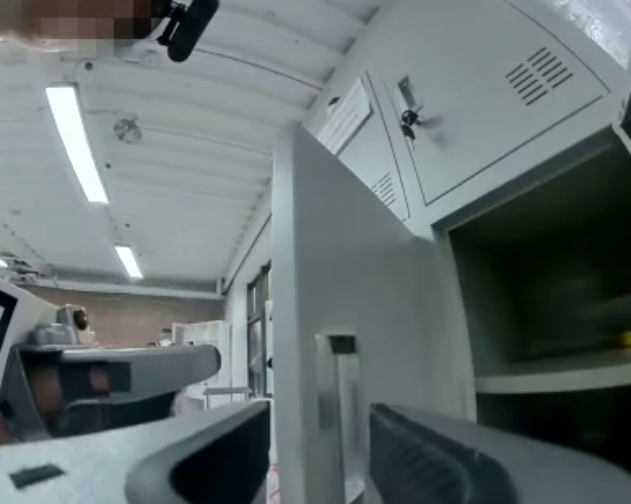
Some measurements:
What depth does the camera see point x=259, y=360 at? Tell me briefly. It's 11.1 feet away.
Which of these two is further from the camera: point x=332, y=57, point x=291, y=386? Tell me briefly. point x=332, y=57
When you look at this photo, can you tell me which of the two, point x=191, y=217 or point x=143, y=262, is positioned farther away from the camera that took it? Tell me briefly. My answer is point x=143, y=262.
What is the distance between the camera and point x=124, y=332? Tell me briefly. I'd estimate 11.9 feet.
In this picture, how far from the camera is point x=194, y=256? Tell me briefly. Point x=194, y=256 sits about 12.0 feet away.
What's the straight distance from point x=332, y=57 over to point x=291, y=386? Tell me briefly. Straight line: 6.0 feet.
